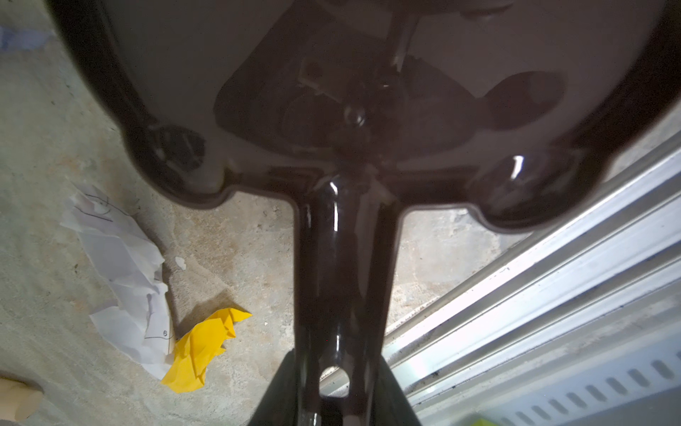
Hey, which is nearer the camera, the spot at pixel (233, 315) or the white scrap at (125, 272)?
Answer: the white scrap at (125, 272)
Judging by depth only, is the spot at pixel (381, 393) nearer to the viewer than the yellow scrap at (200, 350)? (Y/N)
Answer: Y
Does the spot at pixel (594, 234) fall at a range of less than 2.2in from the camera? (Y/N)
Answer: N
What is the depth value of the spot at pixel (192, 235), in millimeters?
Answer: about 138mm
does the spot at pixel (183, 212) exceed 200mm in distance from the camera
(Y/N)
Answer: N
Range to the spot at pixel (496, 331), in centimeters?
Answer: about 13.8cm
